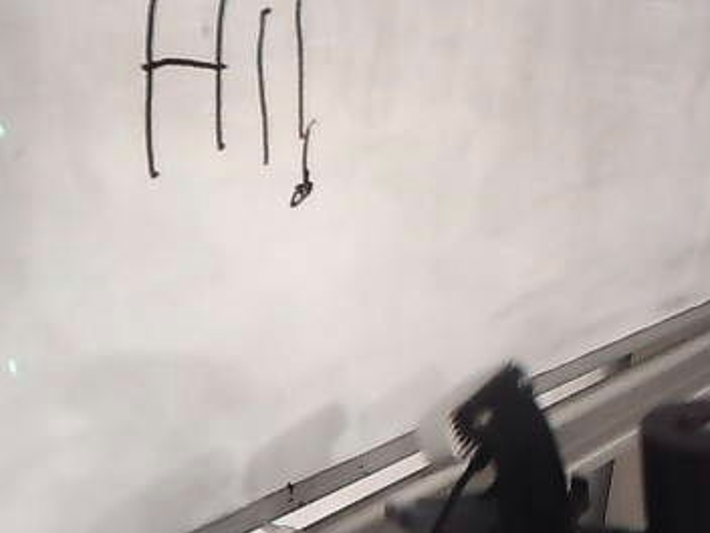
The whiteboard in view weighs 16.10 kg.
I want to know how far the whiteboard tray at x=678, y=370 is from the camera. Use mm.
830 mm
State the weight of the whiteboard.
The whiteboard weighs 16.10 kg.
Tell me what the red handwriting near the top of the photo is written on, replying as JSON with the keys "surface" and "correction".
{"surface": "whiteboard", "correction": "The handwriting is black, not red."}
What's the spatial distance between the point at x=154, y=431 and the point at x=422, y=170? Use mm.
218 mm
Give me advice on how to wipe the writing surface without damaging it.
Wipe it gently with a soft, clean cloth or eraser, using light, even pressure so the surface isn't scratched.
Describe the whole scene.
A whiteboard fills most of the view, with large black handwritten strokes near the top that look like "HI!". A grey metal rail or tray runs diagonally along its lower edge. Dark, blurry objects, one with a comb-like ridged edge, are in the foreground at the lower right.
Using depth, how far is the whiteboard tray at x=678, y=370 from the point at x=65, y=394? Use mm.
596 mm
